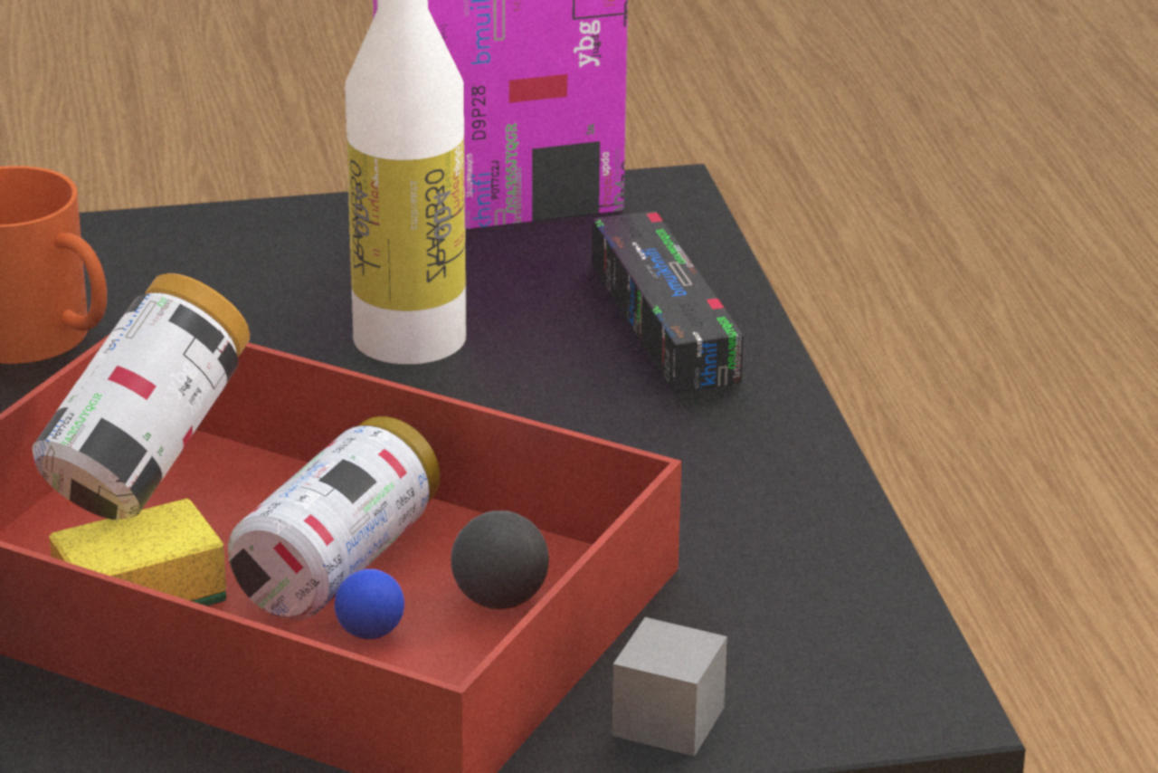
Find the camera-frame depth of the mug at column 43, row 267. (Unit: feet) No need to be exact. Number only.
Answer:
6
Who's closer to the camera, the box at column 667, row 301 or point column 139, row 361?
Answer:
point column 139, row 361
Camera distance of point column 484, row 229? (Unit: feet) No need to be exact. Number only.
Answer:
7
